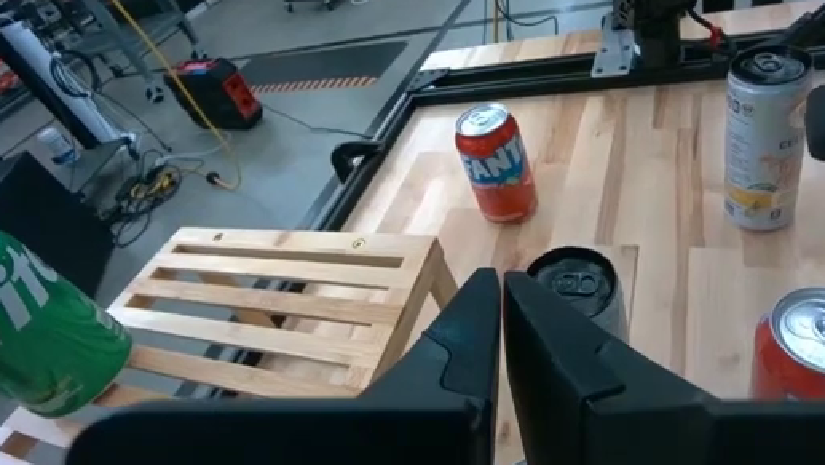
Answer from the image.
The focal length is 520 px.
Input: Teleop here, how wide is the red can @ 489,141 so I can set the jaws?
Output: Around 63 mm, I'd say.
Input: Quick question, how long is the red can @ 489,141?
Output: I make the red can @ 489,141 about 130 mm.
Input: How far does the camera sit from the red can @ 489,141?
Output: 500 mm, roughly.
